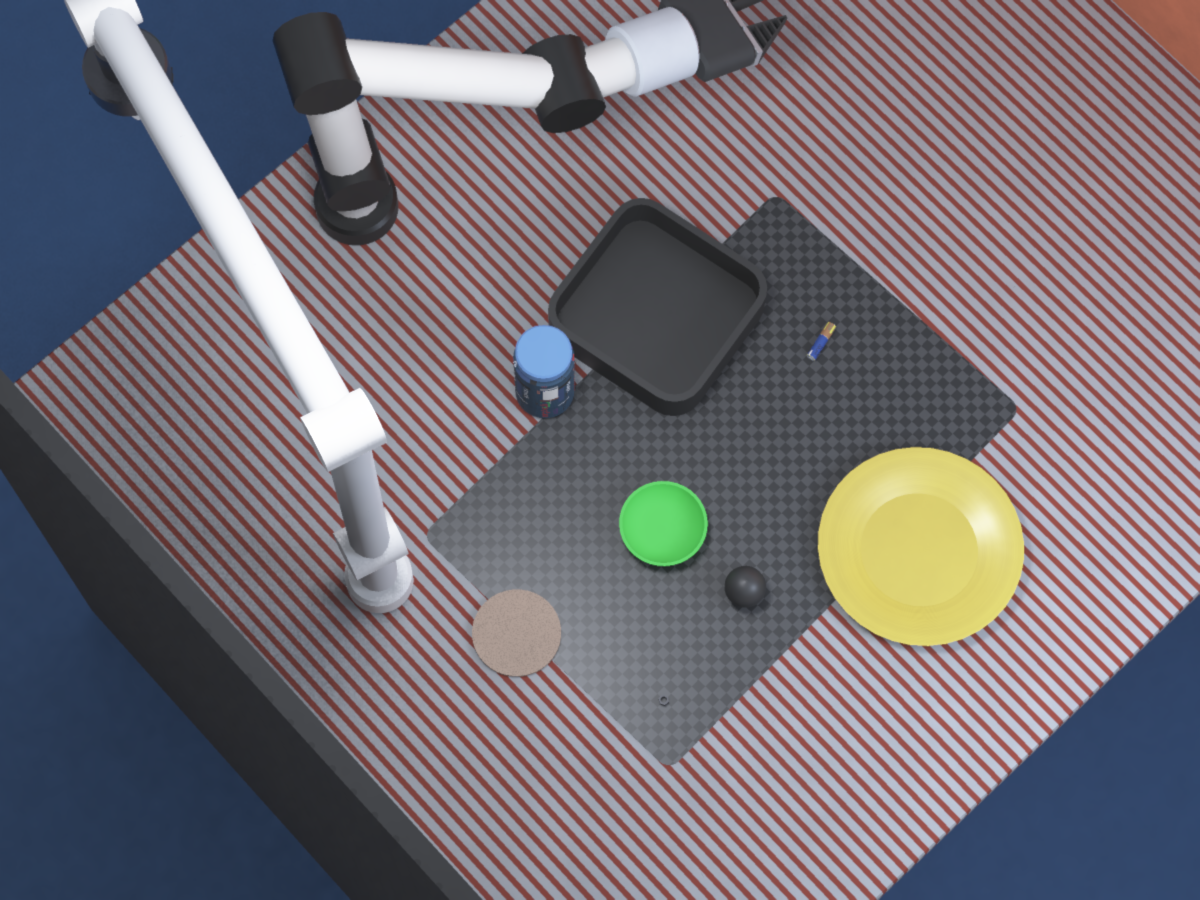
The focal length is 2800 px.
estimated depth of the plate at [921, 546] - 2.89 m
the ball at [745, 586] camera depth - 2.84 m
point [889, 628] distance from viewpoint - 2.85 m
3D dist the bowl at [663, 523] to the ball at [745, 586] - 0.12 m
